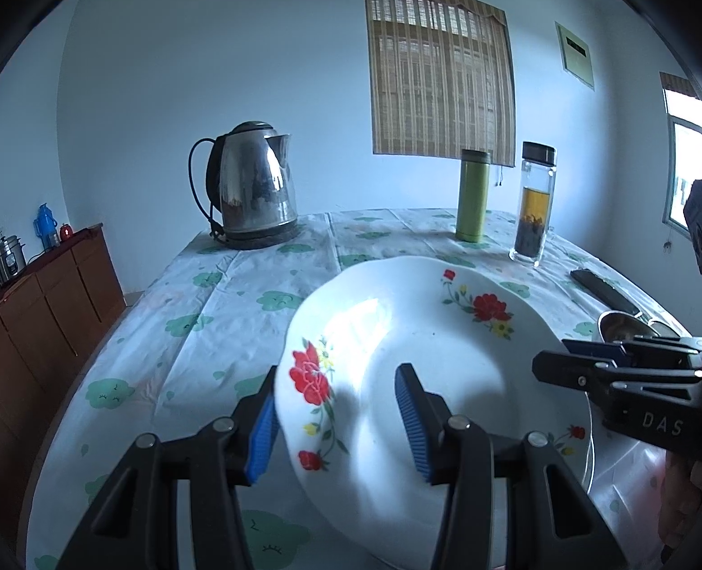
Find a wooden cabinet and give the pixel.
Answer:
[43,318]

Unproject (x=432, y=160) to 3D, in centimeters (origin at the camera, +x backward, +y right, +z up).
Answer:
(-170.7, 56.5, 86.2)

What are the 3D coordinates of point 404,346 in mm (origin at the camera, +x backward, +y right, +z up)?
(-154, 31, -35)

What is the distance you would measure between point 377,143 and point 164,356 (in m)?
1.773

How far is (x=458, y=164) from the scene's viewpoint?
1733 mm

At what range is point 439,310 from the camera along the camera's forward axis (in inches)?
6.65

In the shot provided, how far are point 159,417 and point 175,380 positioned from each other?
0.144 feet

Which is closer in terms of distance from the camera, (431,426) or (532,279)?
(431,426)

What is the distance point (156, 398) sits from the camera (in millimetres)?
179

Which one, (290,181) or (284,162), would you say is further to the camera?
(290,181)

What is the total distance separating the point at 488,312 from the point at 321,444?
0.438 ft

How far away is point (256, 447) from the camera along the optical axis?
0.069m

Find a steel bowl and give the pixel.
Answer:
[619,327]

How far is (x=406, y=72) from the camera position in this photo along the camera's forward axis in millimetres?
1414

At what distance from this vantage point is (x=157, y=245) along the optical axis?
1.662 metres

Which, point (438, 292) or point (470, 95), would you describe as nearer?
point (438, 292)

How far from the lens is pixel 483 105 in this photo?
5.059ft

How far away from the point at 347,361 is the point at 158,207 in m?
2.039

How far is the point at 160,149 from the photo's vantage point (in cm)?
135.7
